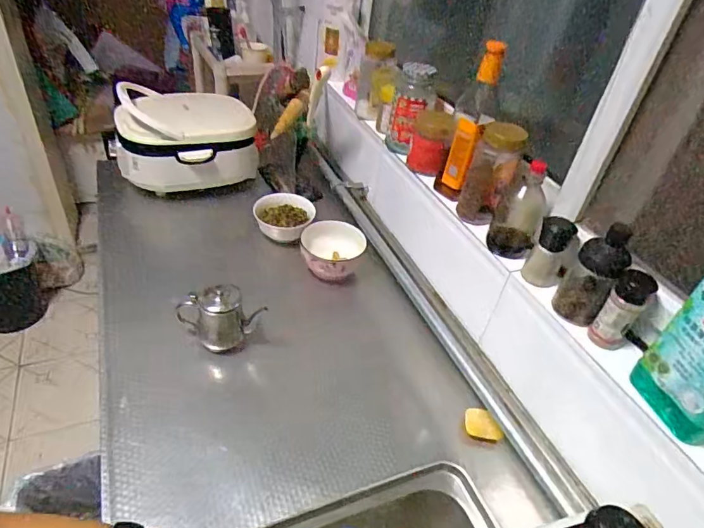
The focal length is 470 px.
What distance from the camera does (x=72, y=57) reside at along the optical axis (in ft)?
6.339

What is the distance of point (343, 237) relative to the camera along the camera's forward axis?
1001mm

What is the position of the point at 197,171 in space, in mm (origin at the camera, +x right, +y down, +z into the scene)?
(-354, -212, 1075)

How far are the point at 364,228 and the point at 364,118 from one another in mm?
262

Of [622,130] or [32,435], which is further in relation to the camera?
[32,435]

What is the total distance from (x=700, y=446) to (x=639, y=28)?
0.470 metres

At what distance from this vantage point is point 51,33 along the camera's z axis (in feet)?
5.832

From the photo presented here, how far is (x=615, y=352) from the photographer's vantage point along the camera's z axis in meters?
0.601

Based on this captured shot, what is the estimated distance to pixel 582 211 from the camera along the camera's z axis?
0.686m

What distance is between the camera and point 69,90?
1908 mm

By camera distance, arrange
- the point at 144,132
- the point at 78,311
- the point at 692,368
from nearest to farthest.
the point at 692,368, the point at 144,132, the point at 78,311

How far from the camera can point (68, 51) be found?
1906 mm

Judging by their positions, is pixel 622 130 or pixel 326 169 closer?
pixel 622 130

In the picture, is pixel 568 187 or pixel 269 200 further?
pixel 269 200

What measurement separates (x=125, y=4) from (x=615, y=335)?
2660 mm

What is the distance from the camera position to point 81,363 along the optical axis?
5.289 ft

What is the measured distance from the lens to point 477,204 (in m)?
0.783

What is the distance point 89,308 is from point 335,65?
1315mm

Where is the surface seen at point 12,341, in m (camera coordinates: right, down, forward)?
(-1.161, 0.266, 1.612)

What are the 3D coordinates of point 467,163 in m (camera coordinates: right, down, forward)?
(0.195, -0.170, 0.796)

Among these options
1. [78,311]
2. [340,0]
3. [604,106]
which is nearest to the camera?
[604,106]

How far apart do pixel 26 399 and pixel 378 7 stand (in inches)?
63.53

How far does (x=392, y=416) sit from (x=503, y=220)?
44.4cm
